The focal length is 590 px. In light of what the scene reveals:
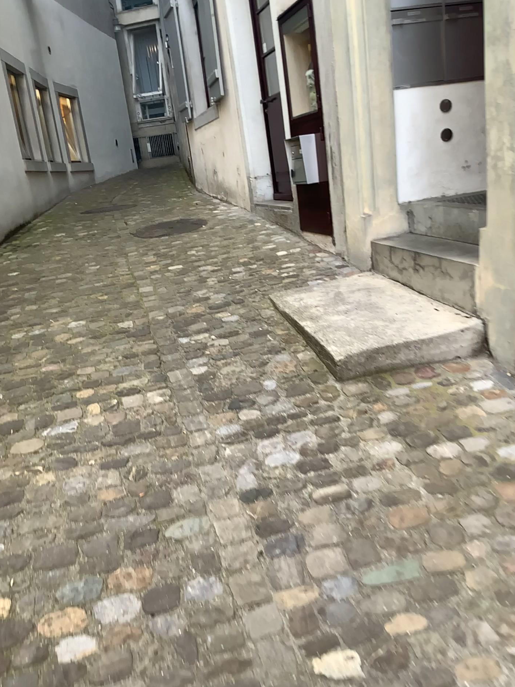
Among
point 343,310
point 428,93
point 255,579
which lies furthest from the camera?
point 428,93

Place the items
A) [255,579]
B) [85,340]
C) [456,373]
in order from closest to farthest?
[255,579], [456,373], [85,340]

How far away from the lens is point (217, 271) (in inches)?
156

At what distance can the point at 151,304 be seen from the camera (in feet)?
11.5

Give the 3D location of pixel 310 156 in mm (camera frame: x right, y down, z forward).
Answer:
(362, -1271, 3965)

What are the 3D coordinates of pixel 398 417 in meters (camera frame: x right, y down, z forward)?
(0.51, 0.27, 2.14)

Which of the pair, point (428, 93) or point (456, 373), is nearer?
point (456, 373)

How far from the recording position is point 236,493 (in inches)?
73.2

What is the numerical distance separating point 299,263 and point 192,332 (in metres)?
1.15

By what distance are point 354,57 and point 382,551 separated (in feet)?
8.69

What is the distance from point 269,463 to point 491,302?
3.65 ft

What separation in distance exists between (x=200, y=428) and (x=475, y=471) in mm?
969

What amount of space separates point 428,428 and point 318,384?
1.63ft

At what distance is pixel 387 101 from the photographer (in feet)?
10.8

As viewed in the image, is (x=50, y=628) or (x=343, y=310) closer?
(x=50, y=628)

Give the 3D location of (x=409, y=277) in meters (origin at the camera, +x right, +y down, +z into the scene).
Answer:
(0.78, -0.34, 2.99)

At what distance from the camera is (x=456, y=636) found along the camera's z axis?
4.46 feet

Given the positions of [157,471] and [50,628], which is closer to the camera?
[50,628]

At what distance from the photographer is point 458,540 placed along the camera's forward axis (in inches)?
63.4

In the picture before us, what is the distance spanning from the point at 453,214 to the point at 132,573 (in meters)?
2.55

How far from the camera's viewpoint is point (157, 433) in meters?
2.20

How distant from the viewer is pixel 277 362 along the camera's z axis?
2.59 metres

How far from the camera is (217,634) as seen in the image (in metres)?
1.41
